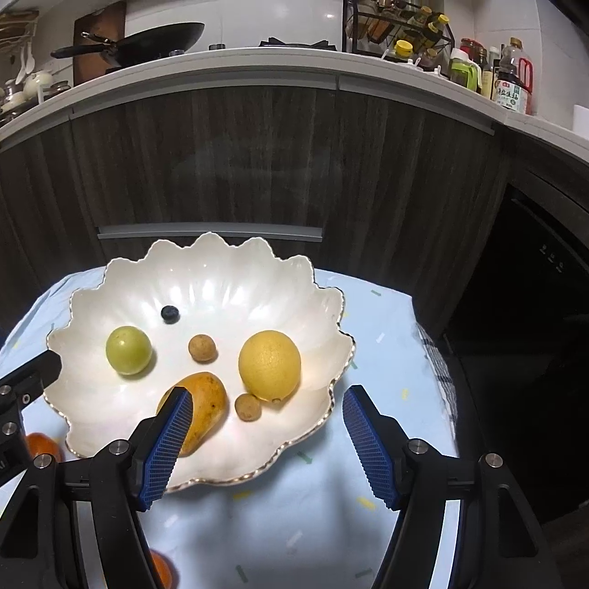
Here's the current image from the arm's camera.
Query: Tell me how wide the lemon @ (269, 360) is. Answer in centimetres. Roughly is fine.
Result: About 5 centimetres across.
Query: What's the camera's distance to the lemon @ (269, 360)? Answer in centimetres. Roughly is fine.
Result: 22 centimetres or so.
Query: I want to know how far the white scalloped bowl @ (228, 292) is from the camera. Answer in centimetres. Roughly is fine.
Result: 33 centimetres, roughly.
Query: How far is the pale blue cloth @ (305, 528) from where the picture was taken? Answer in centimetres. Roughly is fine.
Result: About 17 centimetres.
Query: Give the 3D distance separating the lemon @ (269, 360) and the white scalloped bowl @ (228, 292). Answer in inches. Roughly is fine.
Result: I get 5 inches.
